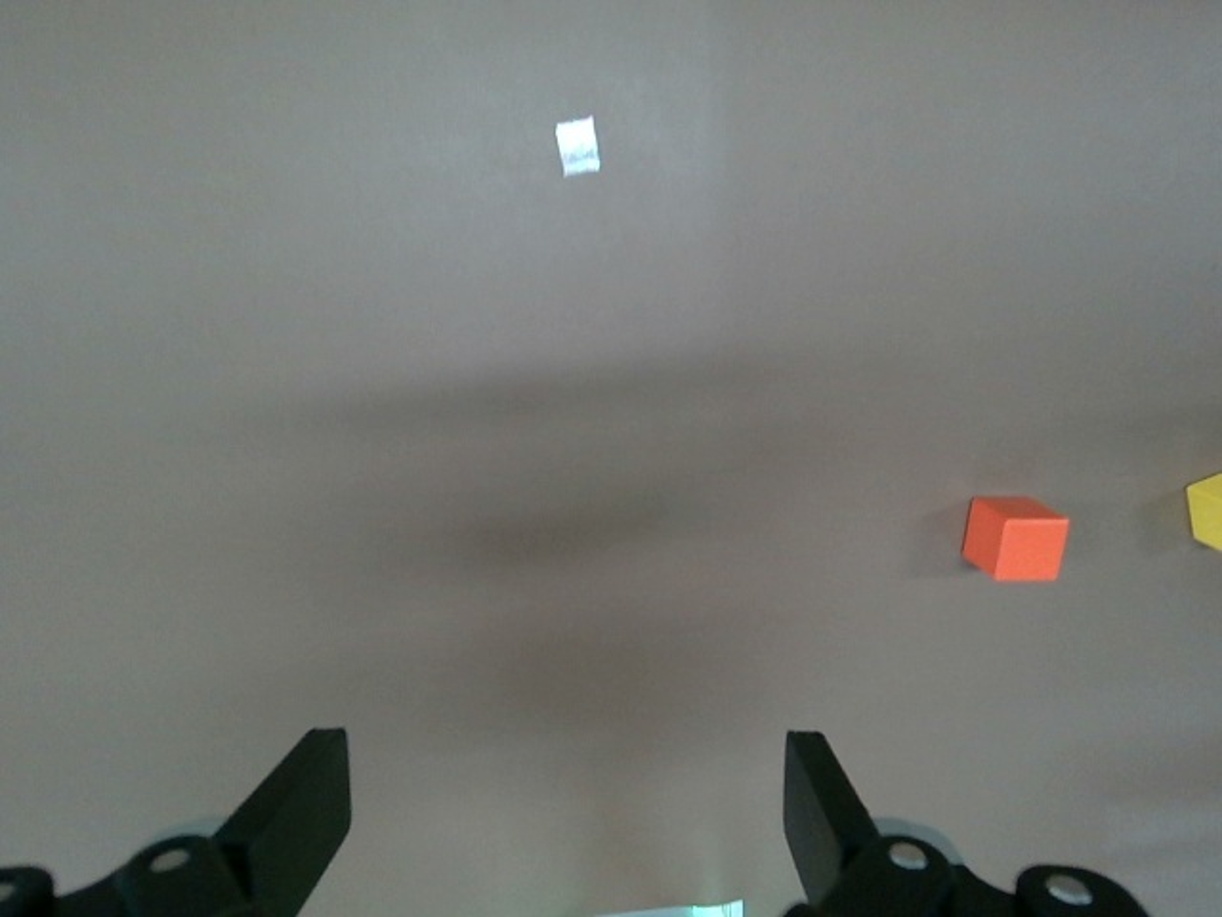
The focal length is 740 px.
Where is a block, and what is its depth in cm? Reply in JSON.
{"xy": [1016, 535], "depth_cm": 53.7}
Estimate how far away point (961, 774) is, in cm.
65.3
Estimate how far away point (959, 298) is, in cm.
52.8
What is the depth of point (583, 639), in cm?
58.0
